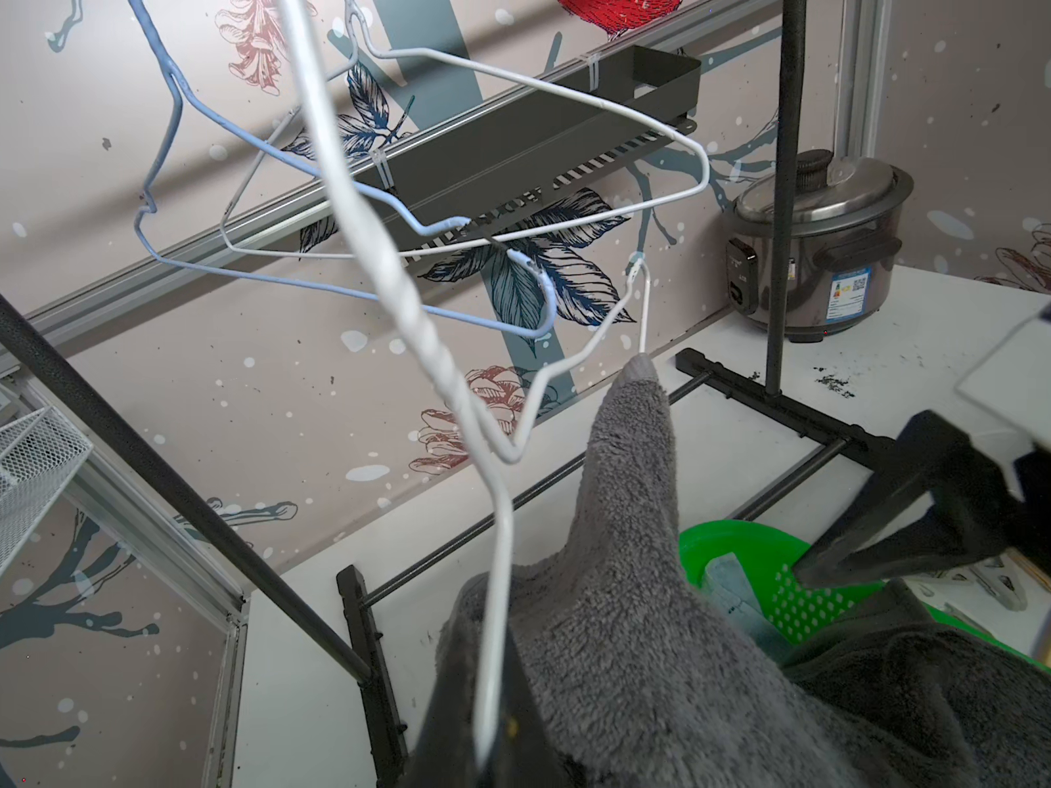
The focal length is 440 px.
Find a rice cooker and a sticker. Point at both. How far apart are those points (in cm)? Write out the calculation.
Rice cooker: pixel (850, 192), depth ≈ 54.9 cm
Sticker: pixel (845, 305), depth ≈ 59.0 cm
Offset across the image ≈ 12.7 cm
Depth offset = 59.0 - 54.9 = 4.1 cm
Distance = sqrt(offset across the image^2 + depth offset^2) = sqrt(12.7^2 + 4.1^2) = 13.3 cm
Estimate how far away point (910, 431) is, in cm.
17.7
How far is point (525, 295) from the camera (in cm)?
68.1
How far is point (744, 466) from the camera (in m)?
0.530
